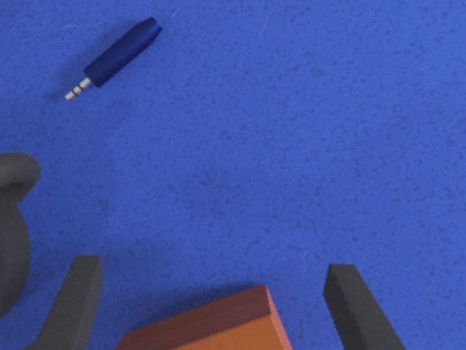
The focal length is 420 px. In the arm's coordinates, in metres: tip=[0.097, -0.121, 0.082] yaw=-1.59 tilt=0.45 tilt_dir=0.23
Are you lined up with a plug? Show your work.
Plug: pixel (118, 55)
Going straight down, the gripper lands at: (219, 241)
Error right in the image ≈ -0.043 m
Error up in the image ≈ 0.076 m
Image right, in the arm's axes = (cos(yaw), sin(yaw)) = (cos(-1.59), sin(-1.59)) = (-0.019, -1.000)
Image up, in the arm's axes = (-sin(yaw), cos(yaw)) = (1.000, -0.019)
Move = error right * image right + error up * image up = -0.043 * (-0.019, -1.000) + 0.076 * (1.000, -0.019) = (0.077, 0.042) m
Target = tip + move = (0.097, -0.121) + (0.077, 0.042) = (0.174, -0.079) m
Distance to move = sqrt(0.077^2 + 0.042^2) = 0.088 m
Lined up (within 0.02 m)? 0.088 >= 0.02, so no
